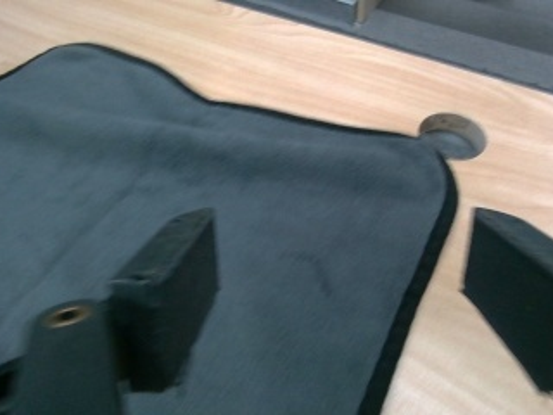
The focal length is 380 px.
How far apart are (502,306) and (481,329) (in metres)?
0.13

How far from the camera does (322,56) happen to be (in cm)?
33.6

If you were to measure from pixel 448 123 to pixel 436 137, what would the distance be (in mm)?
19

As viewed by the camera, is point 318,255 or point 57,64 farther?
point 57,64

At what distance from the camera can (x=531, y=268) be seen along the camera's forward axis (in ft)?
0.23

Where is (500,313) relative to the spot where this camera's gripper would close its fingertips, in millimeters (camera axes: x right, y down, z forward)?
(31, 17, -32)

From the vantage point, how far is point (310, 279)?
0.21 metres

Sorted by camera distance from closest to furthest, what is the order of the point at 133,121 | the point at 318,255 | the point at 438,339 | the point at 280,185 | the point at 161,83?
the point at 438,339 < the point at 318,255 < the point at 280,185 < the point at 133,121 < the point at 161,83

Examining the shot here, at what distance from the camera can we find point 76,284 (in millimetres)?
224

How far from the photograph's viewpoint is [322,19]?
56.38 inches

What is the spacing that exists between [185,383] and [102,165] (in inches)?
6.64

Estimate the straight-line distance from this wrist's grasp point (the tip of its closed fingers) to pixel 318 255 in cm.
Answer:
11.3

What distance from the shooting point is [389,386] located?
0.18 meters

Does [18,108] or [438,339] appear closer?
[438,339]

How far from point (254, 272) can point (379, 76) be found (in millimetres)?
203

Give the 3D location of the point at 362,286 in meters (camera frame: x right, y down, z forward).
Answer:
(0.048, 0.044, 0.208)

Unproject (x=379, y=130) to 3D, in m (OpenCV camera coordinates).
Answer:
(0.078, -0.058, 0.277)

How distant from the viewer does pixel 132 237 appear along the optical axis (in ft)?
0.79

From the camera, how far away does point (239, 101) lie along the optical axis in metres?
0.31

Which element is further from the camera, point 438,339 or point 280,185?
point 280,185

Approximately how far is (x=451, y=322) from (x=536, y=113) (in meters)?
0.19

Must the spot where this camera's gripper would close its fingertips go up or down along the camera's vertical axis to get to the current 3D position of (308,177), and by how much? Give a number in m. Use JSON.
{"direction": "up", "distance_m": 0.027}

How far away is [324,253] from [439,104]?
16.4cm

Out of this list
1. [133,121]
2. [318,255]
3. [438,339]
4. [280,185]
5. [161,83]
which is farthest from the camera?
[161,83]

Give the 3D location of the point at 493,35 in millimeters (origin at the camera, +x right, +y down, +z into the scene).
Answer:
(799, -635, 1308)

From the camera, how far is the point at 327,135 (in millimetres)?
278

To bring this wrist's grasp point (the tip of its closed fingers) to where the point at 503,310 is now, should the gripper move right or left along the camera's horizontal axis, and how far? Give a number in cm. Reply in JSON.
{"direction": "right", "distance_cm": 3.1}
